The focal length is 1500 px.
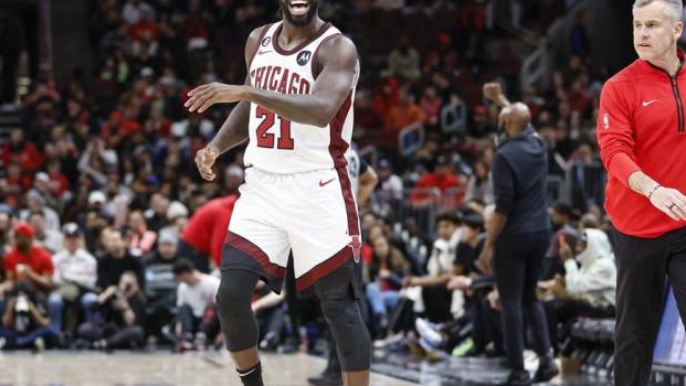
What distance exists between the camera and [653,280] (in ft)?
19.6

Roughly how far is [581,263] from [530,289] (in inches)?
65.7

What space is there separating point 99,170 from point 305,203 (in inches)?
617

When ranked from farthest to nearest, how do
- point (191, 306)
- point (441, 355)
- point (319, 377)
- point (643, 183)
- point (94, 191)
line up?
point (94, 191), point (191, 306), point (441, 355), point (319, 377), point (643, 183)

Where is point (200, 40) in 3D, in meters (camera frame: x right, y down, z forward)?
(-2.60, -2.79, 27.40)

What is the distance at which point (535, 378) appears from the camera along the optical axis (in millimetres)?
10095

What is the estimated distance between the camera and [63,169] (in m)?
21.9

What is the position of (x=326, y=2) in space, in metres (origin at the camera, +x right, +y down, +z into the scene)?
(-0.32, -3.63, 28.61)

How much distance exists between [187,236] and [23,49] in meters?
18.9

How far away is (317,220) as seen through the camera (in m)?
6.09

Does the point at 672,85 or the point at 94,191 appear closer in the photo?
the point at 672,85

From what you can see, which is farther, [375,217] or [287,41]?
[375,217]

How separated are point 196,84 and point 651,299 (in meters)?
20.5

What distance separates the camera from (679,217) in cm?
555

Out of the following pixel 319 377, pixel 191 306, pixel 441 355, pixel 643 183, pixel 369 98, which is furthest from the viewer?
pixel 369 98

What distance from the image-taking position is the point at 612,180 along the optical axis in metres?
6.03

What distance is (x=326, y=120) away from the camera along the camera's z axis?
5871 mm

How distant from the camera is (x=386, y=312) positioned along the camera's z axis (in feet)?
52.3

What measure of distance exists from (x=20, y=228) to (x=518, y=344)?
8021mm

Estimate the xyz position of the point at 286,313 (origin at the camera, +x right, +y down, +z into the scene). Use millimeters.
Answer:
(-571, 1226, 15228)

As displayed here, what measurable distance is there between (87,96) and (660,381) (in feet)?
58.2

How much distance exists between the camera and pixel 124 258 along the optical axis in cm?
1601
